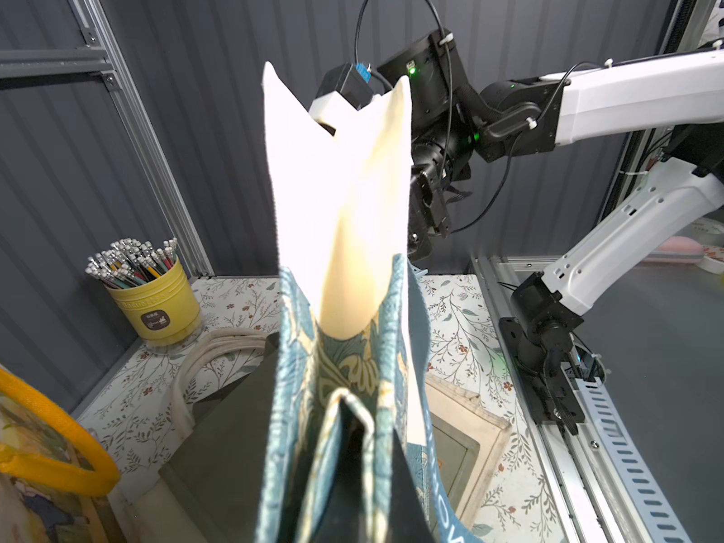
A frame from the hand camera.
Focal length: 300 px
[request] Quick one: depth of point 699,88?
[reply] 25.7cm
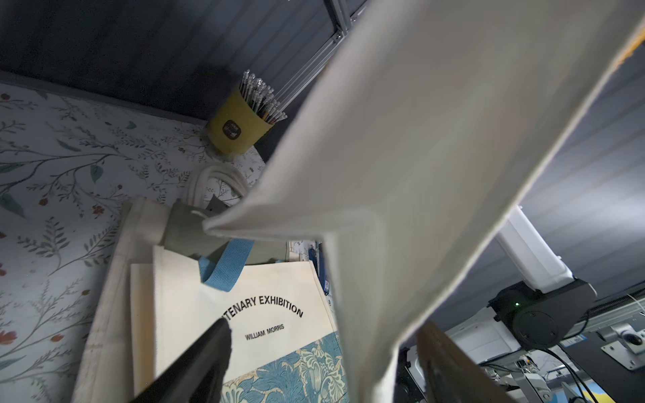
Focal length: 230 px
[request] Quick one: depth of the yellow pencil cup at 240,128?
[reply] 52.3cm
